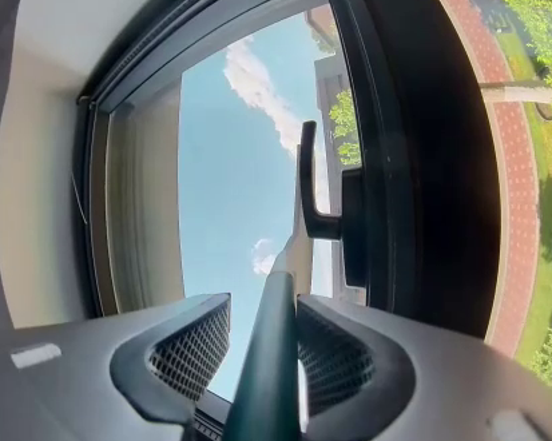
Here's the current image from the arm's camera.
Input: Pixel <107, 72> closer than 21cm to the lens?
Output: No
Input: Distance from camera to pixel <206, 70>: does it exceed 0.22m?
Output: Yes
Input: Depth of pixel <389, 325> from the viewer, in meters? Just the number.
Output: 0.068
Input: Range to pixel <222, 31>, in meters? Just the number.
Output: 0.271
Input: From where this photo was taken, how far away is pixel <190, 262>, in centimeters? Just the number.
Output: 57.0
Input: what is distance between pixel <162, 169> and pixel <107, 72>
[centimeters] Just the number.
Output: 30.8
